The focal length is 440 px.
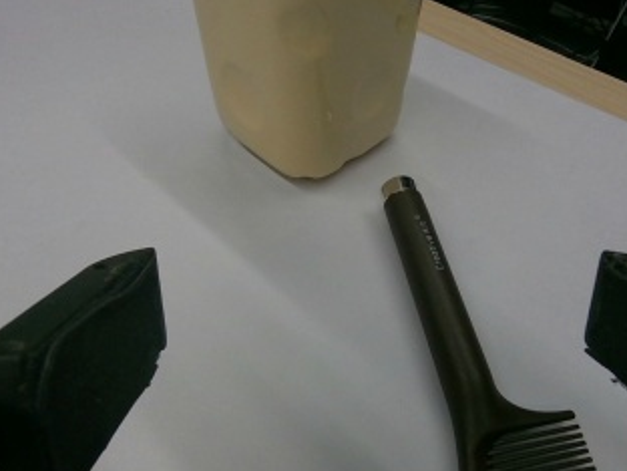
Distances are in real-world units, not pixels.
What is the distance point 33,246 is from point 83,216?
0.081ft

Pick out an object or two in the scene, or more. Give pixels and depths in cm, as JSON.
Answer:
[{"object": "dark comb", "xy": [449, 339], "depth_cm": 15.7}]

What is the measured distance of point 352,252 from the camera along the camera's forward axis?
0.662ft

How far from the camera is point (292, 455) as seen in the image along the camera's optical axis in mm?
149

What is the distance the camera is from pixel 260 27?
0.167m

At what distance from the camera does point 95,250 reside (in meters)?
0.203

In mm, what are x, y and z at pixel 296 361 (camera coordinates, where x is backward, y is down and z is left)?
(-169, 49, 6)

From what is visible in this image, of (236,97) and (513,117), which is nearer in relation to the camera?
(236,97)

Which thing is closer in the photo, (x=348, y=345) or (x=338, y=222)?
(x=348, y=345)

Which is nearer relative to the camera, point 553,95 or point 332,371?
point 332,371

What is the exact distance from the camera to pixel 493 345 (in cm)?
17.2

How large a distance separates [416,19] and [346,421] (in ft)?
0.566

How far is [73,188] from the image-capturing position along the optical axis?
228mm

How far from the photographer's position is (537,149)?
0.246m

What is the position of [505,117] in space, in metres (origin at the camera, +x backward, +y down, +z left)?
(-0.265, -0.073, -0.119)

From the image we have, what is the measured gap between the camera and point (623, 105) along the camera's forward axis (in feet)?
1.030

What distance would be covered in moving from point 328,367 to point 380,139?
126 millimetres

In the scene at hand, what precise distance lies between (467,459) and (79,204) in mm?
204
